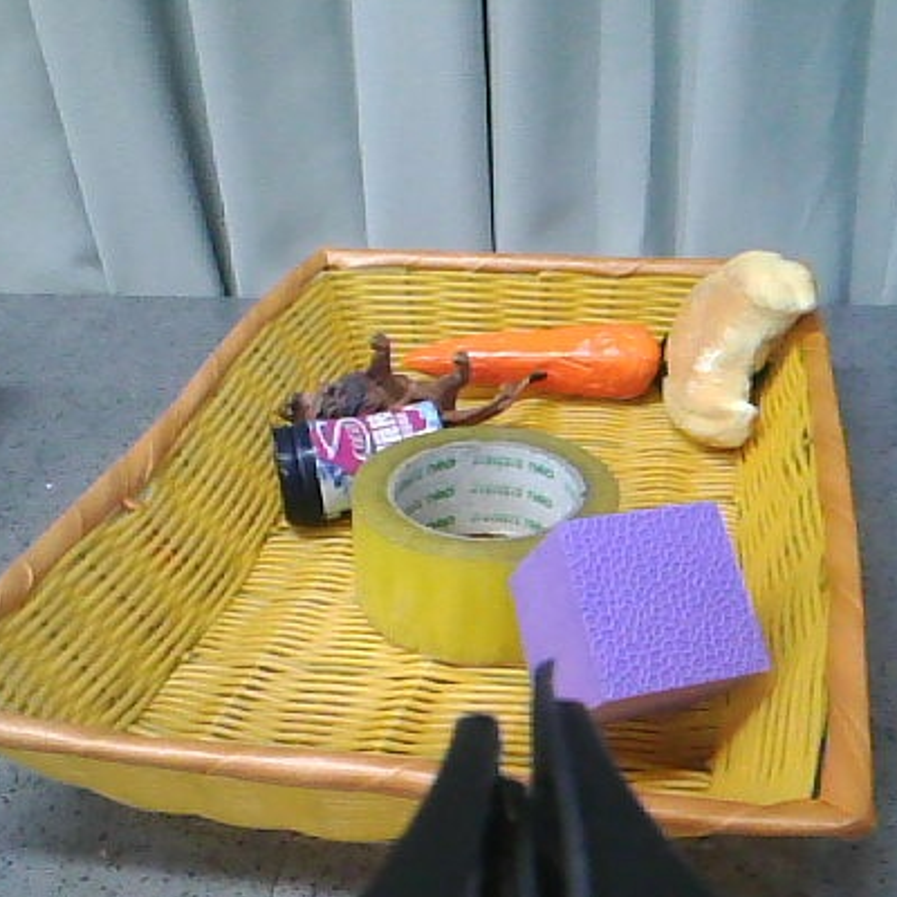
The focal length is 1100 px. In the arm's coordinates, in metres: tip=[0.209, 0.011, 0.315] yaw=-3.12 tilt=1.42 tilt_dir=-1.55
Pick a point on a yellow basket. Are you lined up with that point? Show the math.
Yellow basket: pixel (88, 593)
Where the gripper would land if it went straight down: below the picture
Gap right in the picture ≈ -0.166 m
Gap up in the picture ≈ 0.257 m
Picture right, in the arm's axes = (cos(yaw), sin(yaw)) = (cos(-3.12), sin(-3.12)) = (-1.000, -0.022)
Picture up, in the arm's axes = (-sin(yaw), cos(yaw)) = (0.022, -1.000)
Move = gap right * picture right + gap up * picture up = -0.166 * (-1.000, -0.022) + 0.257 * (0.022, -1.000) = (0.172, -0.253) m
Goal = tip + move = (0.209, 0.011) + (0.172, -0.253) = (0.381, -0.242) m
Distance to move = sqrt(0.172^2 + (-0.253)^2) = 0.306 m
Lined up (within 0.02 m)? 0.306 >= 0.02, so no
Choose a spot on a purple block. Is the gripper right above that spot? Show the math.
Purple block: pixel (644, 611)
Where the gripper would land if it went straight down: below the picture
Gap right in the picture ≈ 0.035 m
Gap up in the picture ≈ 0.205 m
Picture right, in the arm's axes = (cos(yaw), sin(yaw)) = (cos(-3.12), sin(-3.12)) = (-1.000, -0.022)
Picture up, in the arm's axes = (-sin(yaw), cos(yaw)) = (0.022, -1.000)
Move = gap right * picture right + gap up * picture up = 0.035 * (-1.000, -0.022) + 0.205 * (0.022, -1.000) = (-0.030, -0.206) m
Goal = tip + move = (0.209, 0.011) + (-0.030, -0.206) = (0.179, -0.195) m
Distance to move = sqrt((-0.030)^2 + (-0.206)^2) = 0.208 m
Lined up (within 0.02 m)? 0.208 >= 0.02, so no
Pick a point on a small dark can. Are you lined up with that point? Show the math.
Small dark can: pixel (344, 456)
Where the gripper would land if it went straight down: below the picture
Gap right in the picture ≈ -0.084 m
Gap up in the picture ≈ 0.358 m
Picture right, in the arm's axes = (cos(yaw), sin(yaw)) = (cos(-3.12), sin(-3.12)) = (-1.000, -0.022)
Picture up, in the arm's axes = (-sin(yaw), cos(yaw)) = (0.022, -1.000)
Move = gap right * picture right + gap up * picture up = -0.084 * (-1.000, -0.022) + 0.358 * (0.022, -1.000) = (0.092, -0.356) m
Goal = tip + move = (0.209, 0.011) + (0.092, -0.356) = (0.301, -0.345) m
Distance to move = sqrt(0.092^2 + (-0.356)^2) = 0.368 m
Lined up (within 0.02 m)? 0.368 >= 0.02, so no
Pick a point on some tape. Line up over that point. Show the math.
Tape: pixel (456, 539)
Where the gripper would land if it went straight down: below the picture
Gap right in the picture ≈ -0.029 m
Gap up in the picture ≈ 0.271 m
Picture right, in the arm's axes = (cos(yaw), sin(yaw)) = (cos(-3.12), sin(-3.12)) = (-1.000, -0.022)
Picture up, in the arm's axes = (-sin(yaw), cos(yaw)) = (0.022, -1.000)
Move = gap right * picture right + gap up * picture up = -0.029 * (-1.000, -0.022) + 0.271 * (0.022, -1.000) = (0.035, -0.270) m
Goal = tip + move = (0.209, 0.011) + (0.035, -0.270) = (0.244, -0.259) m
Distance to move = sqrt(0.035^2 + (-0.270)^2) = 0.272 m
Lined up before moving (within 0.02 m)? 0.272 >= 0.02, so no
